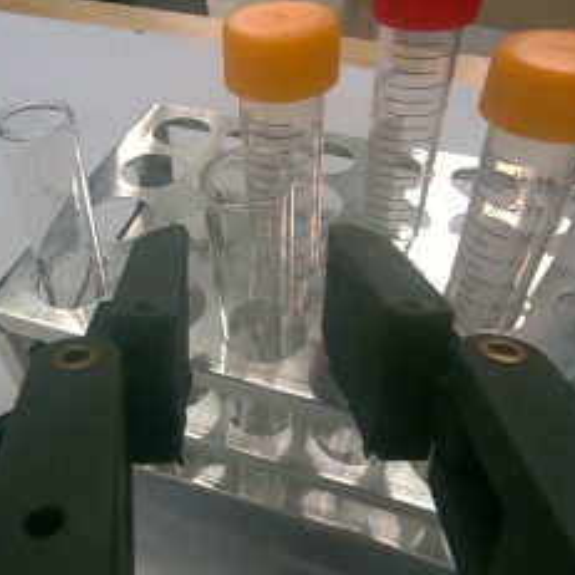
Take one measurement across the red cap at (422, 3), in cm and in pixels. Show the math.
True size ≈ 1.9 cm
Edge pixels: (374, 3), (479, 3)
Size in pixels = 479 - 374 = 105 px
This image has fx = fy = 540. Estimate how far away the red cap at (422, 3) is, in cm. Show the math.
Depth = focal length × true size / size in pixels = 540 × 1.9 / 105 = 9.8 cm
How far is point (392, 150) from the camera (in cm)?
12.5
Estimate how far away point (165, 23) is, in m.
0.478
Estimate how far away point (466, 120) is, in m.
0.322
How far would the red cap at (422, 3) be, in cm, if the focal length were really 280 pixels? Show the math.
Depth = focal length × true size / size in pixels = 280 × 1.9 / 105 = 5.1 cm
